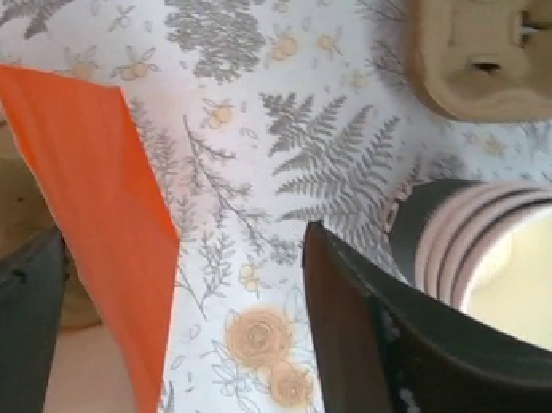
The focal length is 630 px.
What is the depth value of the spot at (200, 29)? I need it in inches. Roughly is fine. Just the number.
15
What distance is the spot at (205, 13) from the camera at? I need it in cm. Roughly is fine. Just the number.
39
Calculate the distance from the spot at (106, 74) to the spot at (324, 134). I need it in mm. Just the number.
146
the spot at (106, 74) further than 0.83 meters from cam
No
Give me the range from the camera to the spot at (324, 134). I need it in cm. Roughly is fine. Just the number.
41
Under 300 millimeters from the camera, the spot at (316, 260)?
Yes
